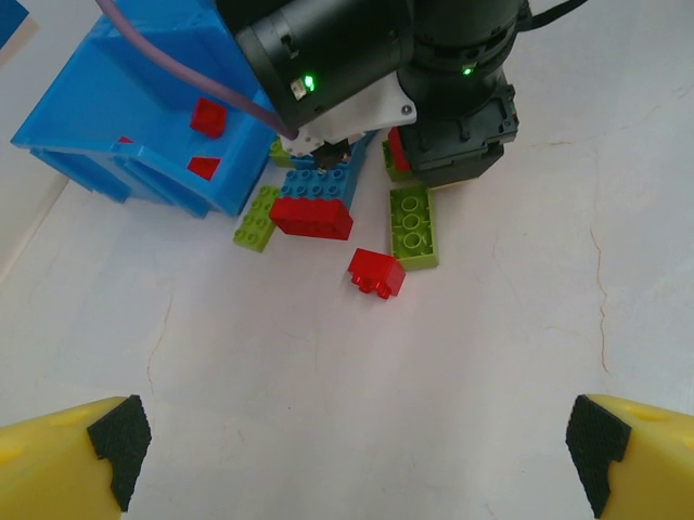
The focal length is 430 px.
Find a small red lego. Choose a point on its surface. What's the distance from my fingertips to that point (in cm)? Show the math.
Where the fingertips would meet: pixel (354, 417), depth ≈ 9.4 cm
Small red lego: pixel (376, 272), depth ≈ 30.0 cm
Ahead = object depth - fingertip depth = 30.0 - 9.4 = 20.6 cm
Right of the fingertips ≈ 1.9 cm
Down from the fingertips ≈ -2.6 cm
Straight-line distance = √(ahead² + right² + down²) = √(20.6² + 1.9² + (-2.6)²) = 20.9 cm
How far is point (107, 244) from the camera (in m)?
0.478
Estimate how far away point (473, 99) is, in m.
0.229
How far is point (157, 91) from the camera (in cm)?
50.8
